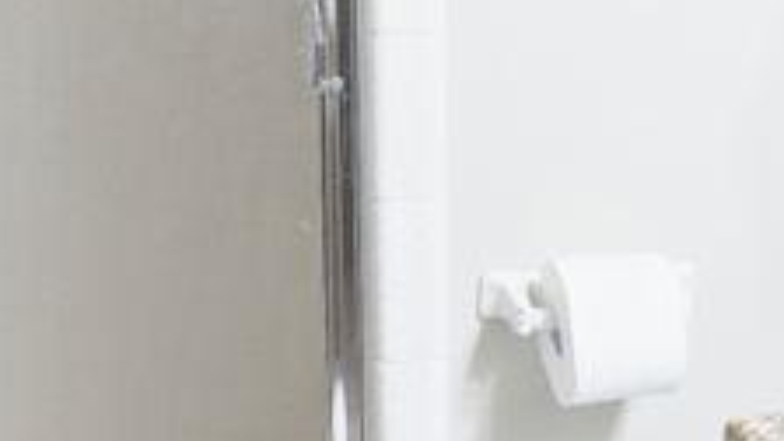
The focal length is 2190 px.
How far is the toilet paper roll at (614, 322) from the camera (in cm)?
215.8
